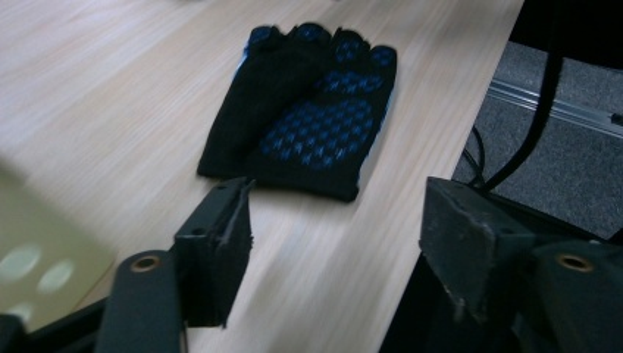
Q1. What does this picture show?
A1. A dark glove with a blue dotted pattern lies on a light wood-grain table, seen between the two dark jaws of a gripper, with a black cable and grey floor at the right.

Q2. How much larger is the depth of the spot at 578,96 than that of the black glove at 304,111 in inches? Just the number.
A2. 35.2

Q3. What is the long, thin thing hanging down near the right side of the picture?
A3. A black cable

